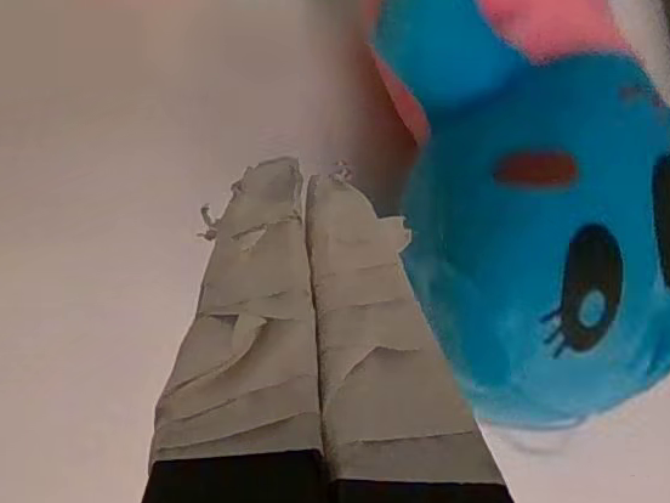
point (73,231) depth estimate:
220mm
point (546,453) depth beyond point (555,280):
95mm
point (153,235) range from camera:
234mm
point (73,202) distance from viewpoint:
222mm
